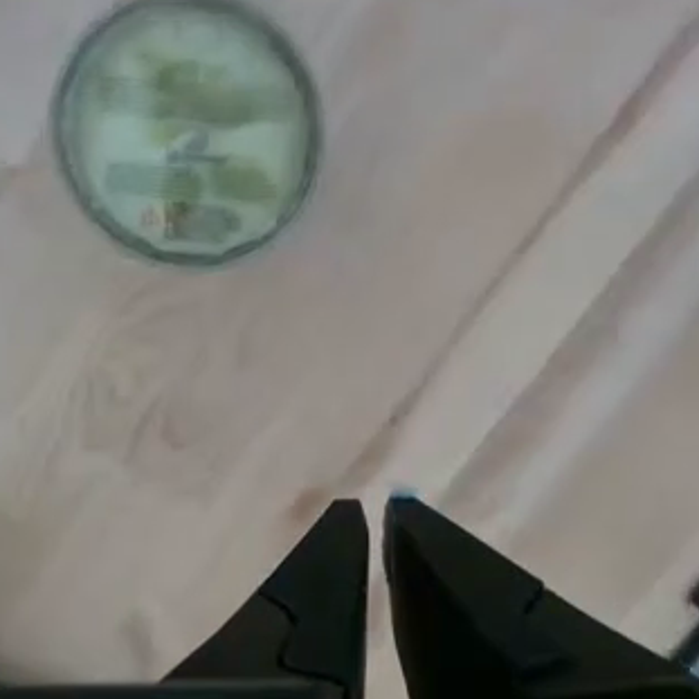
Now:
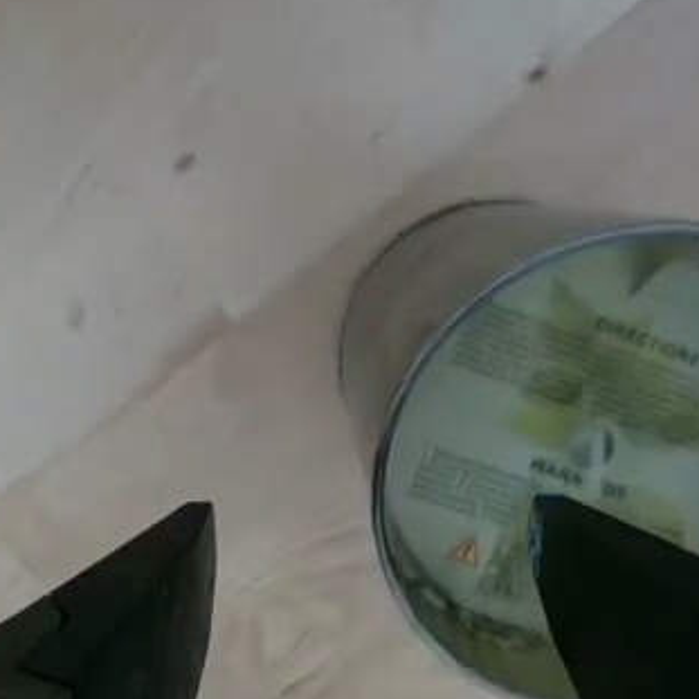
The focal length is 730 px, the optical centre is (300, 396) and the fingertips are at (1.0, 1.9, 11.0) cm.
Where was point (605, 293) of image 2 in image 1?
[164, 49]
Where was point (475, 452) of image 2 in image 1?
[133, 160]
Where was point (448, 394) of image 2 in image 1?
[105, 130]
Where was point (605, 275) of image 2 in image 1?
[159, 39]
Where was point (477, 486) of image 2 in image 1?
[142, 178]
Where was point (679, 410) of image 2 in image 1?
[233, 104]
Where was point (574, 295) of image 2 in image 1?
[150, 57]
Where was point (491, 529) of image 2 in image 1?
[159, 201]
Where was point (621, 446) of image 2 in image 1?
[211, 133]
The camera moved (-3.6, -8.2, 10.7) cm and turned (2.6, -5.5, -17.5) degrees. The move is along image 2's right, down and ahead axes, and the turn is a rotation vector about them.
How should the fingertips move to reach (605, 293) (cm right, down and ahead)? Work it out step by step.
In image 1: (164, 49)
Lens distortion: small
Without the rotation = (164, 49) rotated by (-2.6, 5.5, 17.5) degrees = (339, 77)
Shift in x = 339 - 605 = -266 px
Pixels from centre = 339 - 300 = 39 px
Depth = (focal length * move right - pixels from centre * move ahead) / shift = (730 * (-3.6) - 39 * 10.7) / (-266) = (-2628 - 417.3) / (-266) = -3045.3 / (-266) = 11.4 cm
Right of the camera = (x - centre x) * depth / focal length = (605 - 300) * 11.4 / 730 = 4.8 cm
Down from the camera = (y - centre y) * depth / focal length = (293 - 396) * 11.4 / 730 = -1.6 cm
Offset = (right, down, depth) - fingertips = (4.8, -1.6, 11.4) - (1.0, 1.9, 11.0) = (3.8, -3.5, 0.4) cm
Between the fingers? no
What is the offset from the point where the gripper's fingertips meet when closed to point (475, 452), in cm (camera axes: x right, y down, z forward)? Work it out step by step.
In image 1: (133, 160)
Lens distortion: small
Without the rotation = (133, 160) rotated by (-2.6, 5.5, 17.5) degrees = (277, 171)
Shift in y = 171 - 452 = -281 px
Pixels from centre = 171 - 396 = -225 px
Depth = (focal length * move down - pixels from centre * move ahead) / shift = (730 * (-8.2) - (-225) * 10.7) / (-281) = (-5986 - (-2407.5)) / (-281) = -3578.5 / (-281) = 12.7 cm
Right of the camera = (x - centre x) * depth / focal length = (475 - 300) * 12.7 / 730 = 3.0 cm
Down from the camera = (y - centre y) * depth / focal length = (452 - 396) * 12.7 / 730 = 1.0 cm
Offset = (right, down, depth) - fingertips = (3.0, 1.0, 12.7) - (1.0, 1.9, 11.0) = (2.0, -0.9, 1.7) cm
Between the fingers? no
